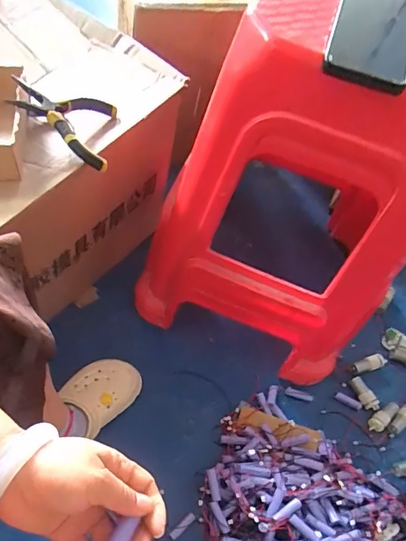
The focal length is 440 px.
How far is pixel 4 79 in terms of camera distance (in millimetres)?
617

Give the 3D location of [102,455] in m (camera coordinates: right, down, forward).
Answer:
(-0.071, 0.131, 0.282)

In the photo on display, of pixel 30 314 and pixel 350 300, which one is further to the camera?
pixel 350 300

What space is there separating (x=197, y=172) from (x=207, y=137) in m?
0.049

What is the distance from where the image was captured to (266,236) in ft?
3.257

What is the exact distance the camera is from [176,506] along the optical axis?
2.089 feet

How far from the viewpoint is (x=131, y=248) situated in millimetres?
922

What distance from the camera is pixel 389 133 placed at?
1.695 ft

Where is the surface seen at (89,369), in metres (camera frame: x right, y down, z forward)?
(-0.195, 0.171, 0.708)

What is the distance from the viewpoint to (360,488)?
701 mm

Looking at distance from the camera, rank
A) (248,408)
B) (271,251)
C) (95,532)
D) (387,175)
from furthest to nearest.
(271,251)
(248,408)
(387,175)
(95,532)

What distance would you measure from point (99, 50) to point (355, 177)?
47.4cm

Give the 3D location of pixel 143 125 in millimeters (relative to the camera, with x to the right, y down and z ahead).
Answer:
(-94, -203, 686)

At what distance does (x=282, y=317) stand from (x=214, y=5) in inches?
21.54

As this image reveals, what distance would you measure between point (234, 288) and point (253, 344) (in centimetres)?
18.3

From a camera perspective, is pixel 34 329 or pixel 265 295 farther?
pixel 265 295

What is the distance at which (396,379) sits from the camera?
0.869 metres

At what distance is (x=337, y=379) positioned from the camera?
84.4 centimetres

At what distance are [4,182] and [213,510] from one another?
1.861ft

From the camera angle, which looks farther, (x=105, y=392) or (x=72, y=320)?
(x=72, y=320)

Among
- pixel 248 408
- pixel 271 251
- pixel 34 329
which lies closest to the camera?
pixel 34 329

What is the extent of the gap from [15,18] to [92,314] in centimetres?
48.9

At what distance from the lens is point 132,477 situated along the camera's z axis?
0.302 meters
